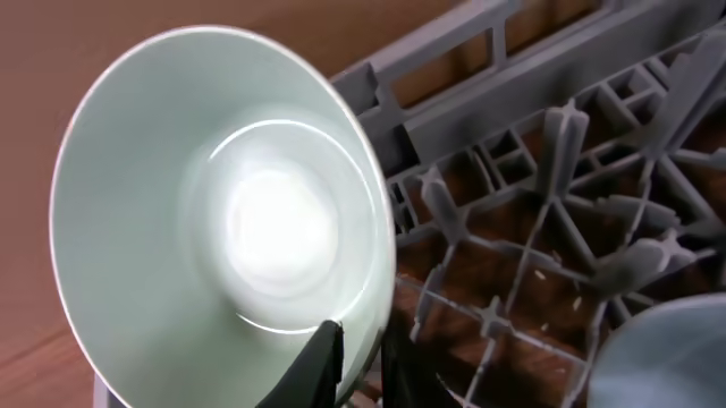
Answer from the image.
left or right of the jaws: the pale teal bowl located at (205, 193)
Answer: left
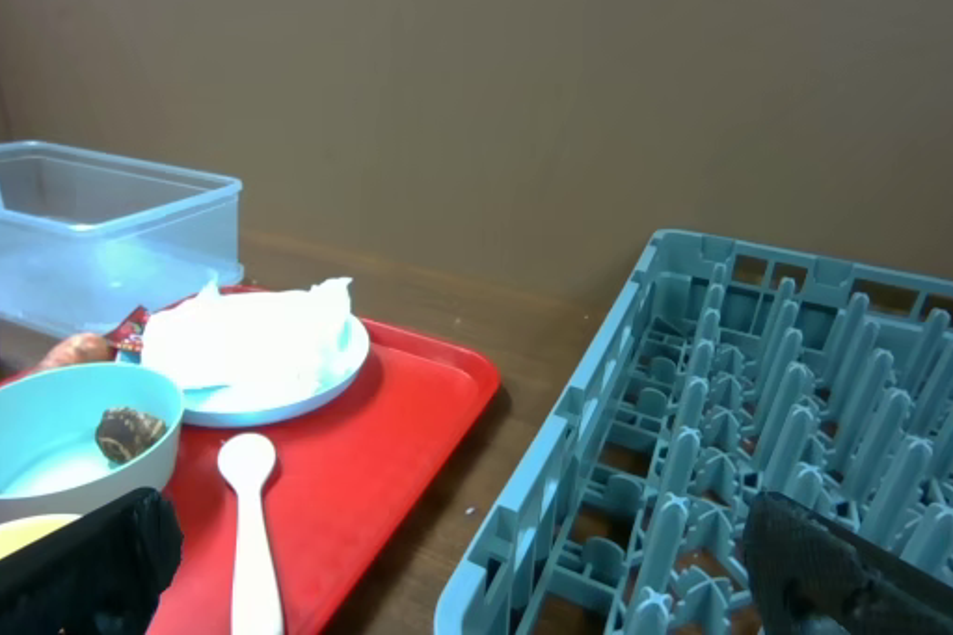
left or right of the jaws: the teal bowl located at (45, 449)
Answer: left
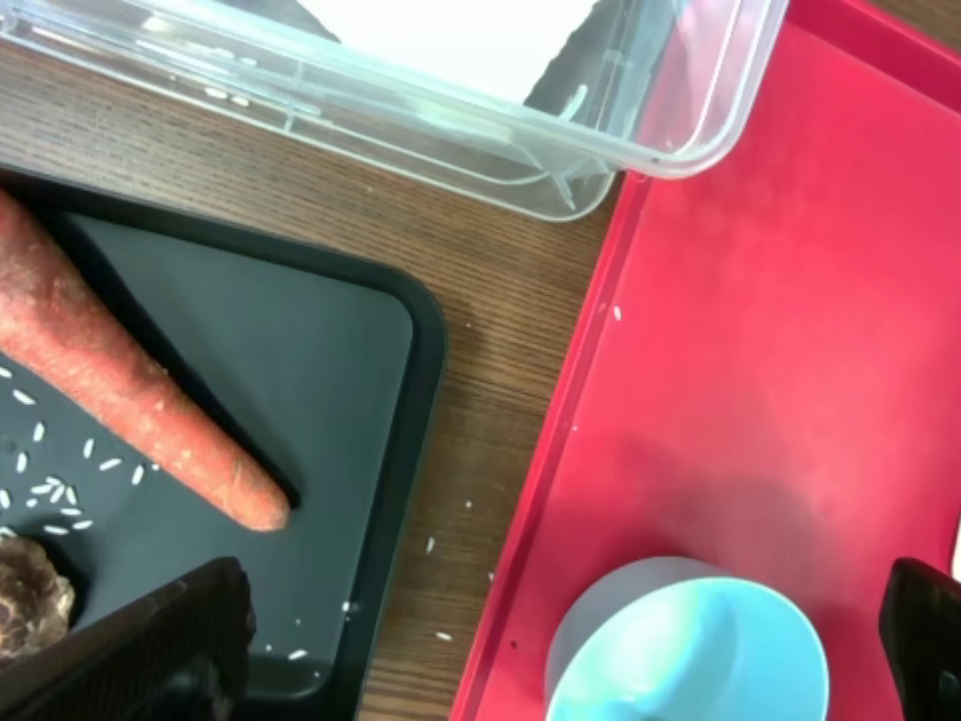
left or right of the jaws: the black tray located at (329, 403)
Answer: left
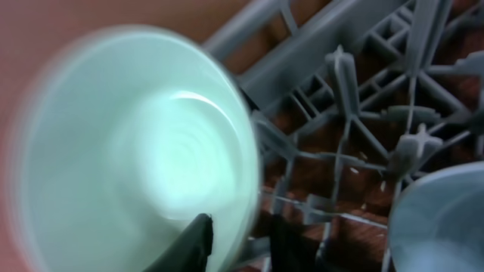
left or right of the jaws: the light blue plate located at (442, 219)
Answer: right
